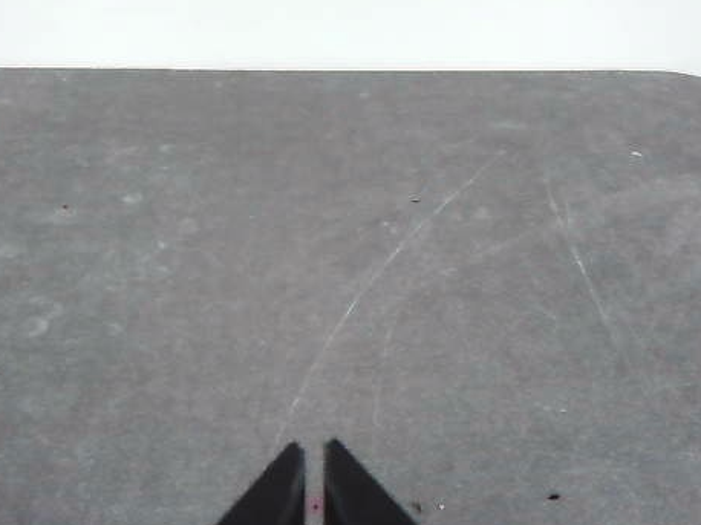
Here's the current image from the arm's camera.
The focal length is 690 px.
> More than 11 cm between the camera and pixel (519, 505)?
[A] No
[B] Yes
B
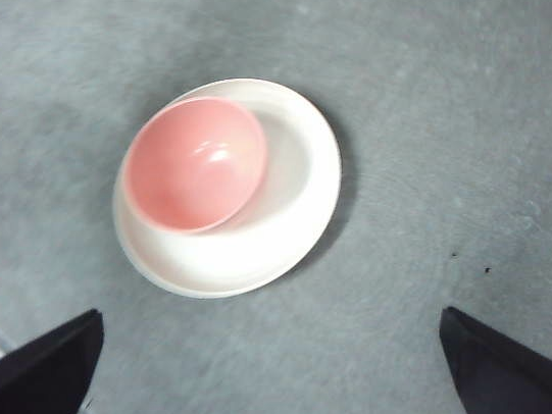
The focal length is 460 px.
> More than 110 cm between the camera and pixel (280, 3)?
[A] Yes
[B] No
B
